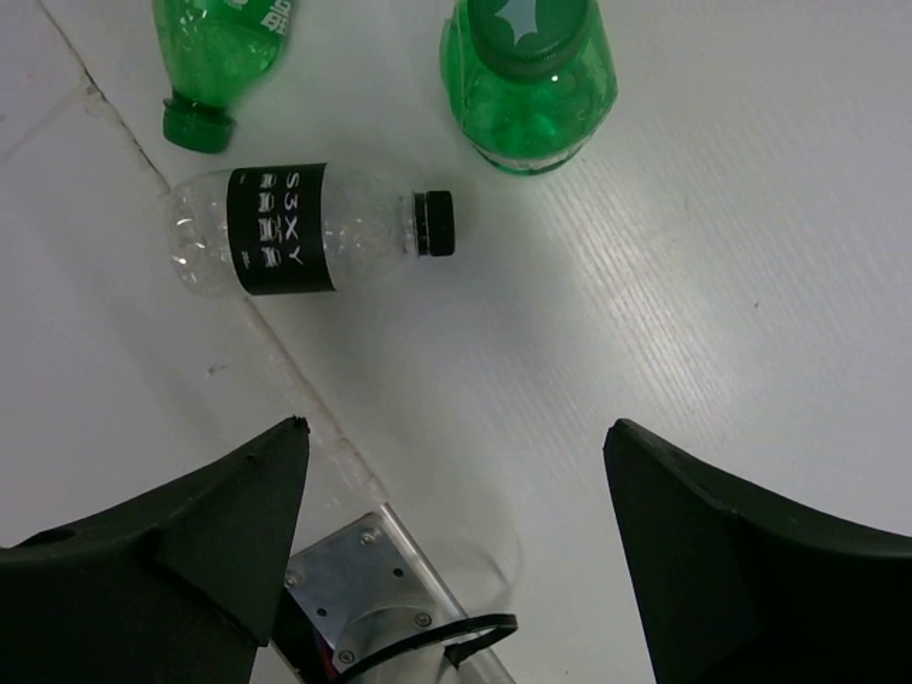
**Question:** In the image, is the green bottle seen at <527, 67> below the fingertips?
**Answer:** No.

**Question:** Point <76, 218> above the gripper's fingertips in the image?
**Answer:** Yes.

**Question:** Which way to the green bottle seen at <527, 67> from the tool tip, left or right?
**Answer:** Right, as far as I can tell.

